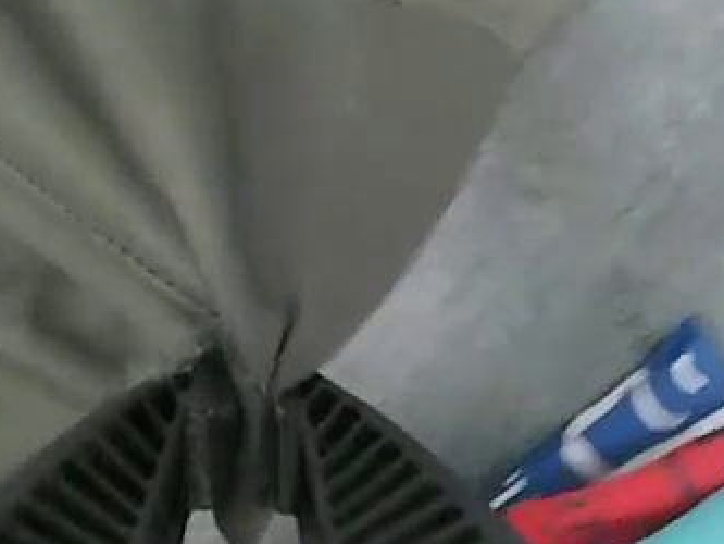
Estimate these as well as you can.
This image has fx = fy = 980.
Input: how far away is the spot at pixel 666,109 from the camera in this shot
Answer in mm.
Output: 281
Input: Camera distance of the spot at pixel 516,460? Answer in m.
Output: 0.298
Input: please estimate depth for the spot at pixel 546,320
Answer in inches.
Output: 11.4
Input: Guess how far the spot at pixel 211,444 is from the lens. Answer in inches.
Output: 4.8
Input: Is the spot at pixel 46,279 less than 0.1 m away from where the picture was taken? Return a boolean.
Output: False
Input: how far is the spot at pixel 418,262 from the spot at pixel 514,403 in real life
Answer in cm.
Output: 5.4
